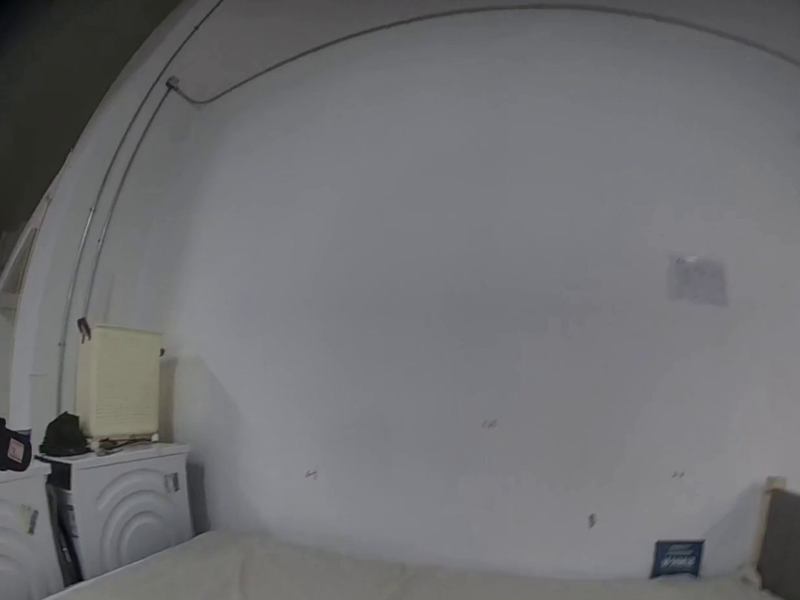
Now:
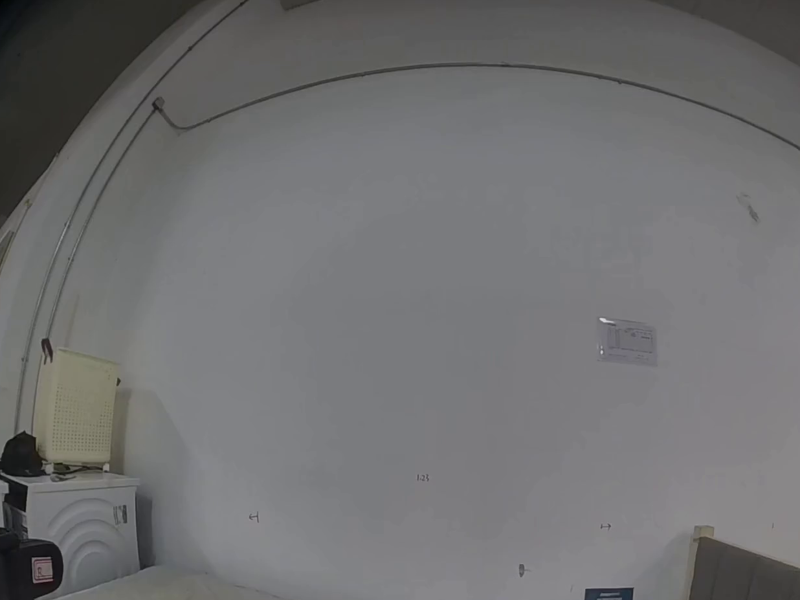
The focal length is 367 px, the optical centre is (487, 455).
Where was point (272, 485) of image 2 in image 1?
[329, 440]
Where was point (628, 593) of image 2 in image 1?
[698, 546]
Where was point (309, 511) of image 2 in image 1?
[369, 465]
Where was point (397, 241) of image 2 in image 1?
[445, 184]
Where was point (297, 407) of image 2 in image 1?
[351, 359]
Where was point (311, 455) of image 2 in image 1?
[369, 408]
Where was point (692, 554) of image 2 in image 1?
[765, 506]
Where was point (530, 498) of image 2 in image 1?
[600, 444]
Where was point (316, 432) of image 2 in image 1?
[373, 383]
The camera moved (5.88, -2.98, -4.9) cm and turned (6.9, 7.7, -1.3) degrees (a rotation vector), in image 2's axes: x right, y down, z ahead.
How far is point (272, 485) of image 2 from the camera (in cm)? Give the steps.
Match in image 1: (329, 440)
Lens distortion: too large to triangulate
Depth ~ 118.2 cm
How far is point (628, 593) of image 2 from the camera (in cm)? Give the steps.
Match in image 1: (698, 546)
Lens distortion: too large to triangulate
Depth ~ 116.5 cm
